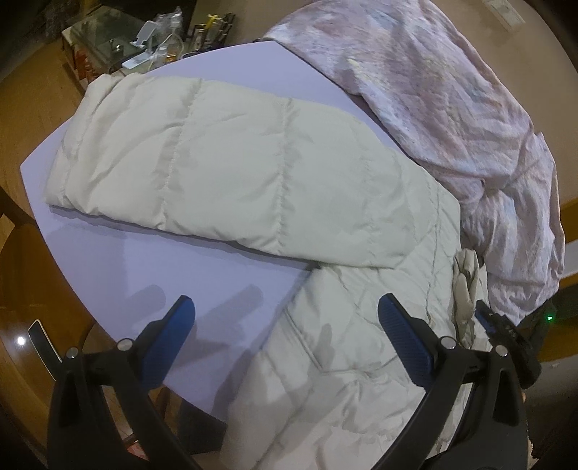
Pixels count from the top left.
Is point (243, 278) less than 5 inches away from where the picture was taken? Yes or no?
No
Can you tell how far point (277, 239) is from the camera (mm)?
Estimated at 175 millimeters.
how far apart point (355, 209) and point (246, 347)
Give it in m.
They're about 0.157 meters apart.
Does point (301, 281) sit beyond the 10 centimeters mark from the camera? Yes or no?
Yes
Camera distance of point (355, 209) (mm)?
205 millimeters or so.
